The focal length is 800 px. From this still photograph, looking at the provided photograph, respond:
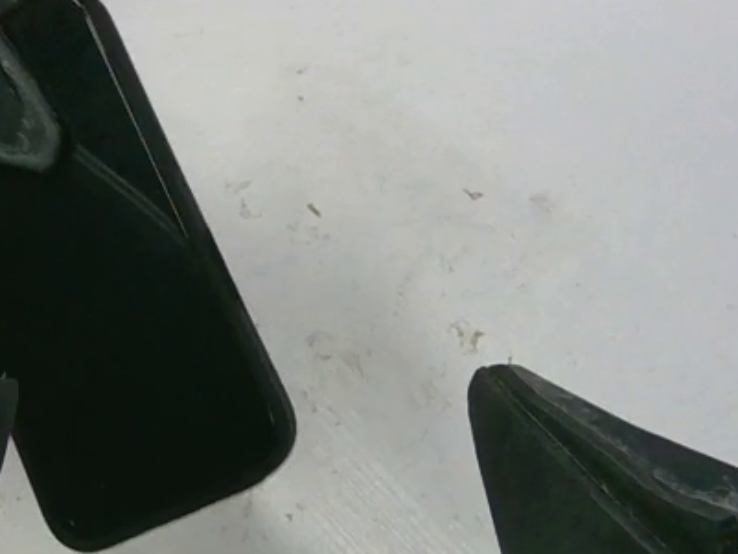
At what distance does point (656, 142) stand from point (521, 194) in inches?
3.27

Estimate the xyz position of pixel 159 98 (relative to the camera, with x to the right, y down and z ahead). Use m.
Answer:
(-0.149, -0.126, 0.550)

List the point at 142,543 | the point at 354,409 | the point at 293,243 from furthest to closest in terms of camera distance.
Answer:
1. the point at 293,243
2. the point at 354,409
3. the point at 142,543

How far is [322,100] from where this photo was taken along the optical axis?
0.53 meters

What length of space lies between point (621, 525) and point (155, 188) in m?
0.15

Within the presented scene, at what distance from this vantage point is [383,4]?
22.92 inches

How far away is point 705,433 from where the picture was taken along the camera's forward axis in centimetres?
38.3

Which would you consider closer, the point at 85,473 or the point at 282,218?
the point at 85,473

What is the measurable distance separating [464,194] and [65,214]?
0.983 ft

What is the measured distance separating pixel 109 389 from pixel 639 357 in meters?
0.28

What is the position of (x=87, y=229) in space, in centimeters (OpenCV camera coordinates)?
(-7.6, -1.3, 20.9)

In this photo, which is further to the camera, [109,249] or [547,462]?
[109,249]

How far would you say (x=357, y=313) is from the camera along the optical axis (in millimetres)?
435

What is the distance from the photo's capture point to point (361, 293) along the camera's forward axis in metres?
0.44

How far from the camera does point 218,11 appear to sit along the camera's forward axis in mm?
599

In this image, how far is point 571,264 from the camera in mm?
440

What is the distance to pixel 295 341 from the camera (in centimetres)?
42.8

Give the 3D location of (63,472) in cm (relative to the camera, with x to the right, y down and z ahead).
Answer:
(-8.2, 5.2, 20.5)

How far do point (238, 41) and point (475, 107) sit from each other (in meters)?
0.19

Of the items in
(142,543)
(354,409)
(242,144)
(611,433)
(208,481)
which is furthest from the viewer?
(242,144)

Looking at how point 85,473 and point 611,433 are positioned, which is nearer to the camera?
point 611,433

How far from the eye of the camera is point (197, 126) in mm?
531

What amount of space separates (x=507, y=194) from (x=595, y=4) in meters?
0.17
